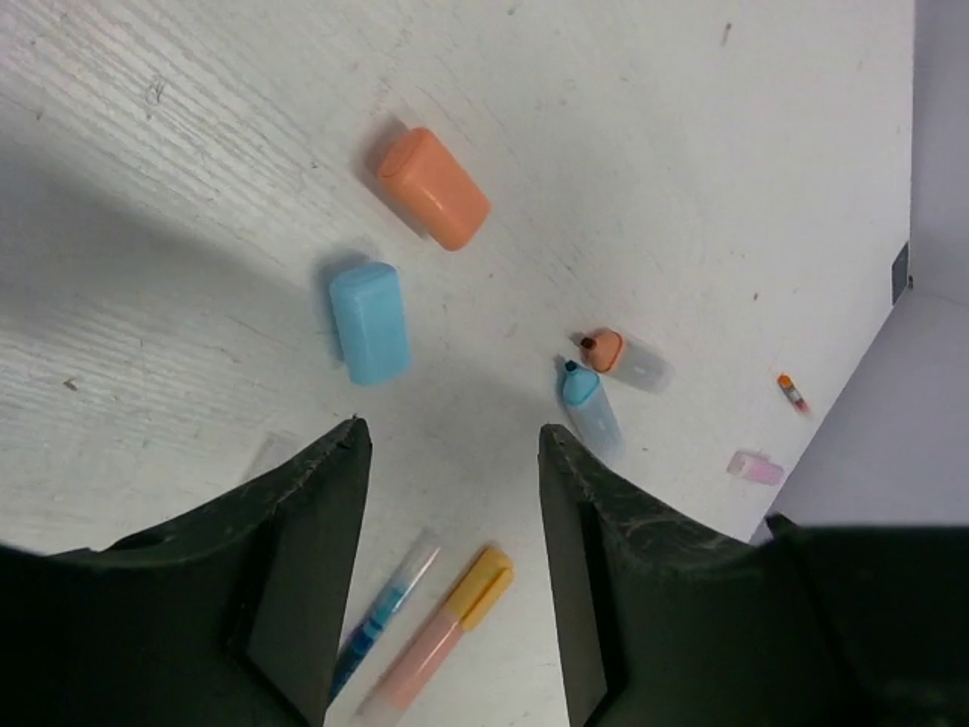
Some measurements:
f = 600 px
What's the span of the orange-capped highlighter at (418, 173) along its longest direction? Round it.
Physically, the orange-capped highlighter at (418, 173) is about 4 cm in length.

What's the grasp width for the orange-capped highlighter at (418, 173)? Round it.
The real width of the orange-capped highlighter at (418, 173) is roughly 2 cm.

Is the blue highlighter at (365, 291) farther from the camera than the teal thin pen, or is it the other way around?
Out of the blue highlighter at (365, 291) and the teal thin pen, the one further from the camera is the teal thin pen.

